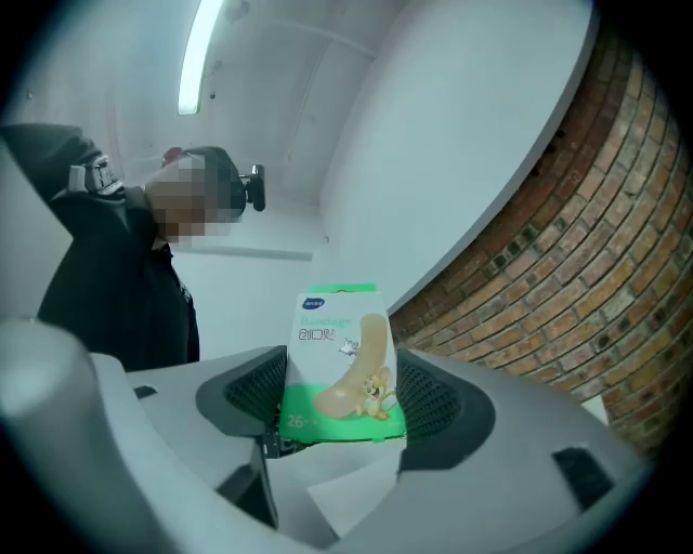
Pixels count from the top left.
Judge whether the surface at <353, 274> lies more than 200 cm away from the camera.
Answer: Nope.
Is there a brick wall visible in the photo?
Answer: Yes, a brick wall is visible on the right side.
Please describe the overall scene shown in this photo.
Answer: A gripper with grey jaws and dark textured pads holds a green-and-white box of bandages decorated with cartoon characters. A person in dark clothing, wearing headgear and with a blurred face, is on the left beneath a lit ceiling light. White walls and a brick wall form the background.
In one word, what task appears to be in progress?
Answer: Grasping
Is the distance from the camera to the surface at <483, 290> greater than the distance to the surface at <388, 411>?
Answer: Yep.
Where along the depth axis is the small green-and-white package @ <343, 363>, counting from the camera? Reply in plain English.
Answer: The depth is 9.4 cm.
